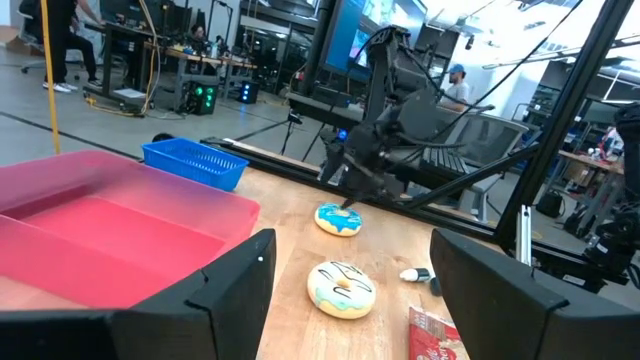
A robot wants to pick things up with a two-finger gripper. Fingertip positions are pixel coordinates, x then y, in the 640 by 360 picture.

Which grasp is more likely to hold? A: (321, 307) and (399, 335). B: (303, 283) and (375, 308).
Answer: B

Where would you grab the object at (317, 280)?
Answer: [[303, 281], [374, 310]]

